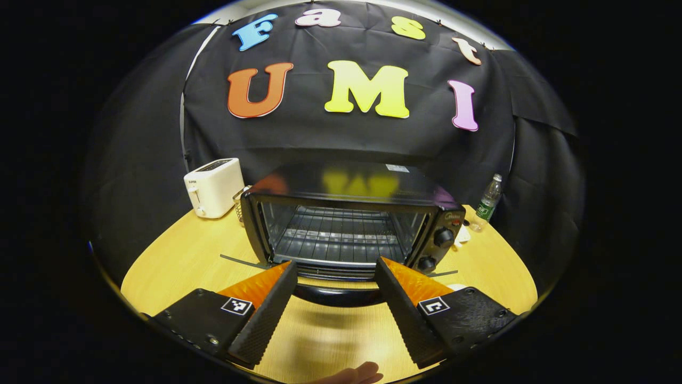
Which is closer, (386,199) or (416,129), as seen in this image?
(386,199)

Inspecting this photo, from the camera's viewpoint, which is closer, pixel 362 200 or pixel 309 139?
pixel 362 200

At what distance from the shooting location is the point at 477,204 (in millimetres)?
692

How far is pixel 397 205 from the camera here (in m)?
0.198

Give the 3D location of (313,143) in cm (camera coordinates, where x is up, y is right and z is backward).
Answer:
(22.8, -9.7, -61.8)

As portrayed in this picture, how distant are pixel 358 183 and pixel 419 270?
20.5 cm

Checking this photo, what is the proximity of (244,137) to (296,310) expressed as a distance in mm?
706

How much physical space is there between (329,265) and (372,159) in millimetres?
491

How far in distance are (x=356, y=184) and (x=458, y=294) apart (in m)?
0.208

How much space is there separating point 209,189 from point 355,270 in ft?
1.419

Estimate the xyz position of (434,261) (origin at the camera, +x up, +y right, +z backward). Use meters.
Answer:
(-0.125, 0.162, -0.235)

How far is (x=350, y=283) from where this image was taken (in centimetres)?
27.1

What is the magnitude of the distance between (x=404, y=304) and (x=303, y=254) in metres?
0.247

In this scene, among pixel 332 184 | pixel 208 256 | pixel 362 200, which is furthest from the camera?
pixel 208 256

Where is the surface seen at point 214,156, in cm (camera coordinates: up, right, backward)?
(21.0, -58.4, -62.7)

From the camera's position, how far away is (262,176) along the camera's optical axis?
0.673m

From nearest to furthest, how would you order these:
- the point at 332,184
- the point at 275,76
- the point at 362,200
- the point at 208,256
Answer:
the point at 362,200
the point at 332,184
the point at 208,256
the point at 275,76

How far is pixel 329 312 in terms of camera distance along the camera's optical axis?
21.3 cm

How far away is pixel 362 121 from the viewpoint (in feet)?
1.910

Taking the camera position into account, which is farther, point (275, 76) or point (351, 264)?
point (275, 76)

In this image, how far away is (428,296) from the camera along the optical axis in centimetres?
7.4

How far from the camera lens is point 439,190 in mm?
242

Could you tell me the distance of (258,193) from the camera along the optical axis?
8.24 inches
